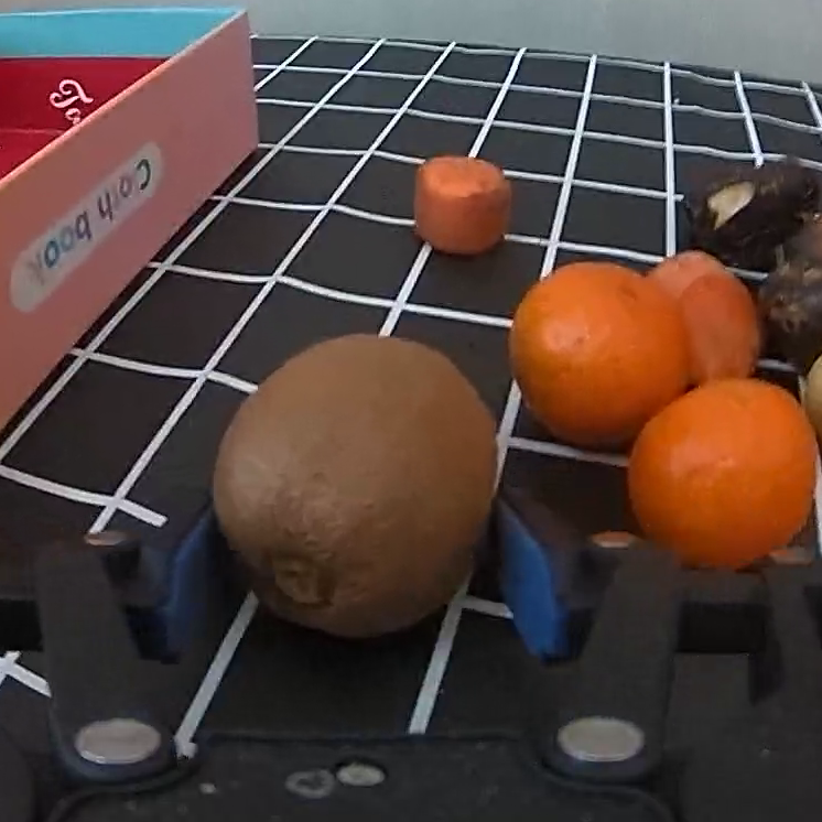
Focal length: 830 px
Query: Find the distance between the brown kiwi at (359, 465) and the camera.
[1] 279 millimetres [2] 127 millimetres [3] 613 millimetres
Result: [2] 127 millimetres
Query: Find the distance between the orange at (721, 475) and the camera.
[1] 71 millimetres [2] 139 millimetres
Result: [2] 139 millimetres
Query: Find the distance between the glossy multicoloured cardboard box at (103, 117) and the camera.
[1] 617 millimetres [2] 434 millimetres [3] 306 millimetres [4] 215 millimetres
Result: [4] 215 millimetres
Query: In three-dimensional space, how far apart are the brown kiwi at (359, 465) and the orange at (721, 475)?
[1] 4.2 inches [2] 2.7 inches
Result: [2] 2.7 inches
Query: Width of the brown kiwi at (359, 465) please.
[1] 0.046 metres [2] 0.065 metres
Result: [1] 0.046 metres
